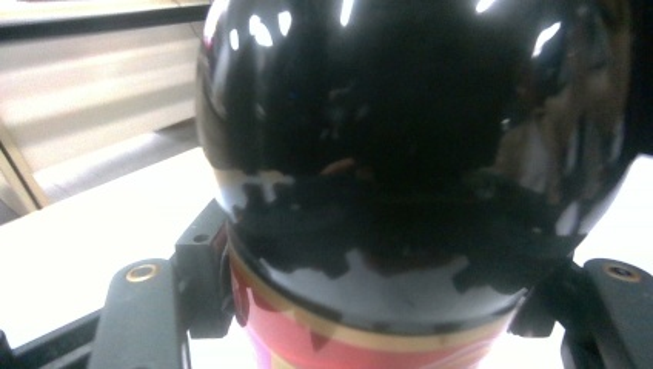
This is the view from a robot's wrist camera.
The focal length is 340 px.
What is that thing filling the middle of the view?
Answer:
It's a glossy, rounded black object with a red and gold part at the bottom.
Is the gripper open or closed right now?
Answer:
It's open, with its fingers apart on either side of the object.
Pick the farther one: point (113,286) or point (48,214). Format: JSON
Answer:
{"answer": "point (48,214)"}
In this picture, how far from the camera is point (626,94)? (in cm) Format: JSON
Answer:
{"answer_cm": 4.6}
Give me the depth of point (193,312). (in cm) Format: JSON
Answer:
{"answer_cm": 7.8}
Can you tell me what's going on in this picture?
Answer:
A shiny, rounded black object with a gold-edged red section below it sits between two dark gripper fingers, above a bright white surface.
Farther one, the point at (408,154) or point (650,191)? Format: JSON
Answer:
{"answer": "point (650,191)"}
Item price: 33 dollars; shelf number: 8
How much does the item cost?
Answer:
33 dollars
